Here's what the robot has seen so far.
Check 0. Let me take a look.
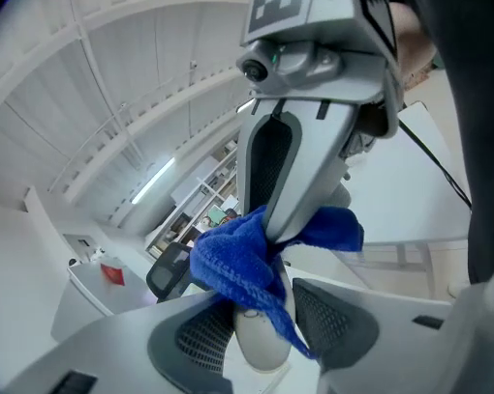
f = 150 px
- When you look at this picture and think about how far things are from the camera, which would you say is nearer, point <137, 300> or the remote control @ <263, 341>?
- the remote control @ <263, 341>
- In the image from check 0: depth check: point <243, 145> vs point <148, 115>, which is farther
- point <148, 115>
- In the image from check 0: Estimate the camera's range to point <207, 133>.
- 3747mm
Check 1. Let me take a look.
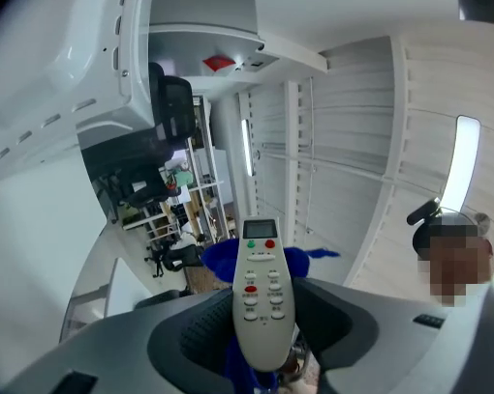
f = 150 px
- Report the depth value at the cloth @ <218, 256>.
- 139mm
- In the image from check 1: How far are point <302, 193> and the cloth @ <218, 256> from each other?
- 2600mm
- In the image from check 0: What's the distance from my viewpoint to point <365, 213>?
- 377mm
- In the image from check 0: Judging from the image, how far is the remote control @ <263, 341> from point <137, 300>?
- 1004mm
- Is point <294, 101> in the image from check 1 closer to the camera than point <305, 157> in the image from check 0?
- no
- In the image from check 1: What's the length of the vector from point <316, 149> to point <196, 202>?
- 2775mm
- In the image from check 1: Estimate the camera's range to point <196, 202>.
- 3390mm
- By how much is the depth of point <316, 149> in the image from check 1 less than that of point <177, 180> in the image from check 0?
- 1562mm
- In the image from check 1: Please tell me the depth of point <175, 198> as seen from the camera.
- 2464mm
